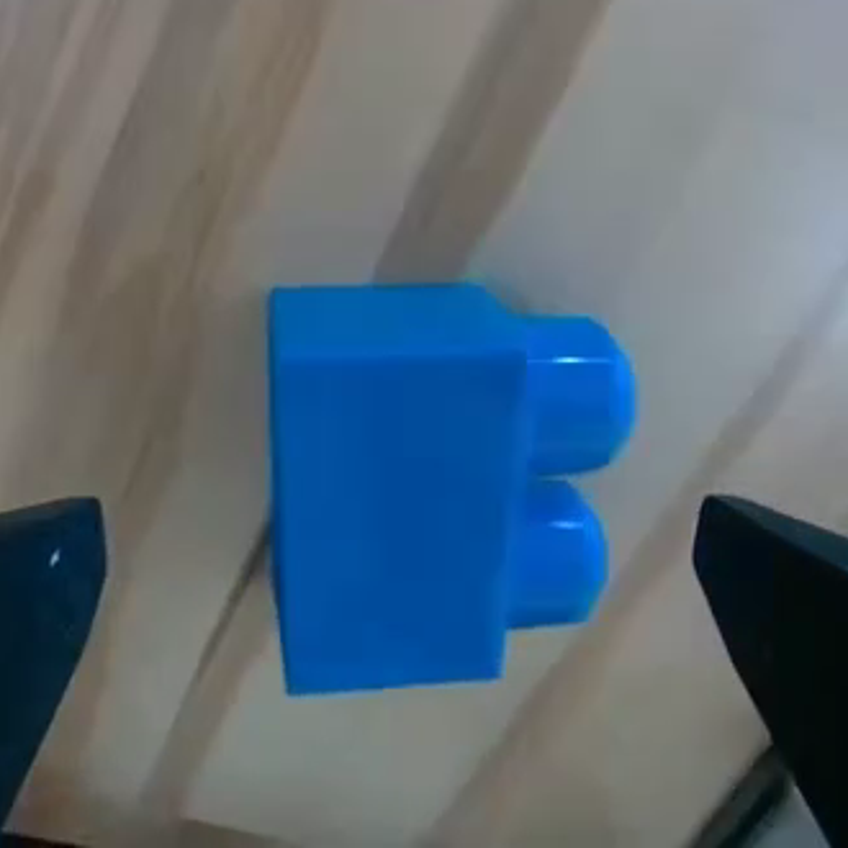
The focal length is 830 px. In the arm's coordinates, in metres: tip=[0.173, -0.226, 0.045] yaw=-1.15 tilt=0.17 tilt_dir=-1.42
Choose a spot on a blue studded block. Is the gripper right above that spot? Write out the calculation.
Blue studded block: pixel (397, 479)
Where the gripper would land: (376, 471)
Gap right in the picture ≈ 0.004 m
Gap up in the picture ≈ -0.002 m
Picture right, in the arm's axes = (cos(yaw), sin(yaw)) = (cos(-1.15), sin(-1.15)) = (0.408, -0.913)
Picture up, in the arm's axes = (-sin(yaw), cos(yaw)) = (0.913, 0.408)
Move = gap right × picture right + gap up × picture up = 0.004 × (0.408, -0.913) + (-0.002) × (0.913, 0.408) = (0.000, -0.004) m
Target = tip + move = (0.173, -0.226) + (0.000, -0.004) = (0.173, -0.230) m
Length of the move = √(0.000² + (-0.004)²) = 0.004 m
Lined up (within 0.02 m)? 0.004 < 0.02, so yes
